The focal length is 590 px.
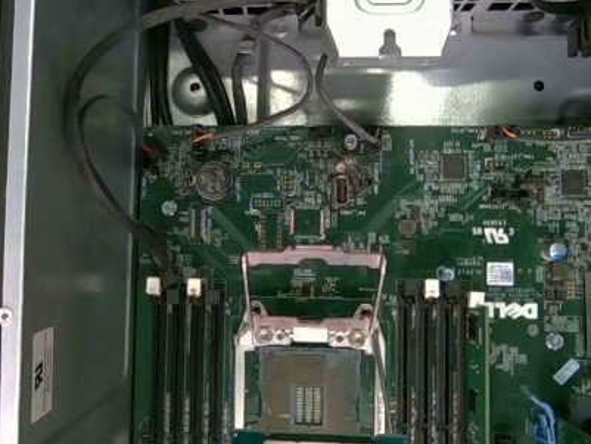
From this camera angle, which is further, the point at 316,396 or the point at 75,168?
the point at 316,396

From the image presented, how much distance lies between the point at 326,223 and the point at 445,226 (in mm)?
60

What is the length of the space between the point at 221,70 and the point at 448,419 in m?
0.218

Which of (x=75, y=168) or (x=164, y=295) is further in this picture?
(x=164, y=295)

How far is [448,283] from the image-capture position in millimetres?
301

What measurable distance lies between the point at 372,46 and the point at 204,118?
0.377 ft

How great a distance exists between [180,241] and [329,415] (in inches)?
4.52

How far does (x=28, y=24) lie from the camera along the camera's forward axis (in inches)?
6.90

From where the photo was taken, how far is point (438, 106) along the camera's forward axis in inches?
12.60

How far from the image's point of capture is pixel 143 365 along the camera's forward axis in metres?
0.295

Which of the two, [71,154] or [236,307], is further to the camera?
[236,307]

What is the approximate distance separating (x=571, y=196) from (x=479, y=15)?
4.19 inches

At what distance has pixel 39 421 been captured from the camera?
0.614 feet

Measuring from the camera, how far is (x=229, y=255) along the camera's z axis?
0.298 metres

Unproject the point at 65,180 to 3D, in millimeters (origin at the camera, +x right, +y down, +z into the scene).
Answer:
(-83, -15, 205)

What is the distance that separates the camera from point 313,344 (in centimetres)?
29.4

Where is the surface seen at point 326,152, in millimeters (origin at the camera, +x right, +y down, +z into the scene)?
(15, -35, 302)

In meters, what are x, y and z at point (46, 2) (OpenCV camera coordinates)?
(-0.082, -0.072, 0.184)

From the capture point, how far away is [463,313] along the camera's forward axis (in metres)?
0.299

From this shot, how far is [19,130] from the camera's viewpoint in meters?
0.174

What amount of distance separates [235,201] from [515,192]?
0.140 metres
